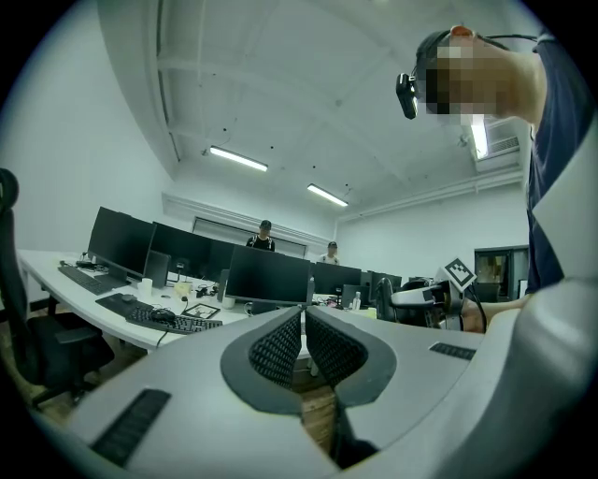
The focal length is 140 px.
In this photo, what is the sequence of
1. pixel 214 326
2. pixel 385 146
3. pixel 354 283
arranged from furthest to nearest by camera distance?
pixel 385 146, pixel 354 283, pixel 214 326

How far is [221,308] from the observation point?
0.826 m

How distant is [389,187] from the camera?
10.695 feet

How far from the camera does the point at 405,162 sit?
2332mm

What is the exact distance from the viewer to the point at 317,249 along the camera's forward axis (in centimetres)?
490.6

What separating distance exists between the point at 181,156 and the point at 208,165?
0.853 m

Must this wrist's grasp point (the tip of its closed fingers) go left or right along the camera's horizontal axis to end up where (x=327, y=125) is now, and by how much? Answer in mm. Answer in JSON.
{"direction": "right", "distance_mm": 492}

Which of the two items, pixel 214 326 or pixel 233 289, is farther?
pixel 233 289

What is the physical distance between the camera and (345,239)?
450.3 cm

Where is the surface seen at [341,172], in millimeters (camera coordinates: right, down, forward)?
(1036, -1625, 3218)

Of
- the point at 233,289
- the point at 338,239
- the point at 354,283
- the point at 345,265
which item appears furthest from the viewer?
the point at 338,239

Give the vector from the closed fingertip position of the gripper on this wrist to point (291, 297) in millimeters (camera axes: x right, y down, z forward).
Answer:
(-58, 344, 803)

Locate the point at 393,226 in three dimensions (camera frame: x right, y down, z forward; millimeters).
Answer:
(2390, -294, 3183)

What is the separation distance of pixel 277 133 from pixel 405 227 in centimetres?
353.7

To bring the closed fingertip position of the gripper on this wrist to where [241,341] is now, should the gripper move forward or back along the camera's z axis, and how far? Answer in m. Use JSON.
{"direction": "back", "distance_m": 0.051}

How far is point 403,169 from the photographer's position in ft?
8.349

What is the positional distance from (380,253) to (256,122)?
4.061 m

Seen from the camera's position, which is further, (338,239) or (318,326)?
(338,239)

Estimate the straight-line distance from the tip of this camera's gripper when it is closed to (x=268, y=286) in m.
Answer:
0.820

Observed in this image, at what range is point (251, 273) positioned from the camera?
838 millimetres

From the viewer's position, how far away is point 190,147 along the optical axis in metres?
2.638

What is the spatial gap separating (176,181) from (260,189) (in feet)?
7.717

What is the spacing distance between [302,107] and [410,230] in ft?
10.986

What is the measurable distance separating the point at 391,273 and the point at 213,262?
3506mm

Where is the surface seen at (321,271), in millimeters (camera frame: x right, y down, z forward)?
(264, 393, 1623)

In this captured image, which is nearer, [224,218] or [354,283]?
[354,283]

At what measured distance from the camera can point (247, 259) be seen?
0.846 m
